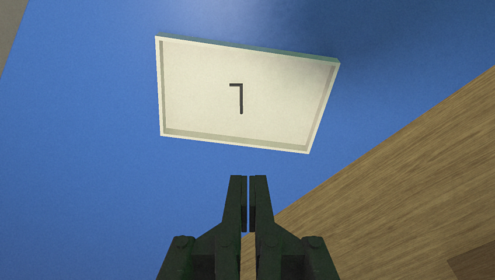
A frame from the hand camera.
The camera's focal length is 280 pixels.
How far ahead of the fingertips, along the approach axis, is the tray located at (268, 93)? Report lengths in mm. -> approx. 275 mm
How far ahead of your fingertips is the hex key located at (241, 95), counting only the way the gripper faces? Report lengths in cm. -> approx. 27.1 cm
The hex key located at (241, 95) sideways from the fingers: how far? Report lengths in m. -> 0.011 m left
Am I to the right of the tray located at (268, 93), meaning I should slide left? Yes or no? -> no
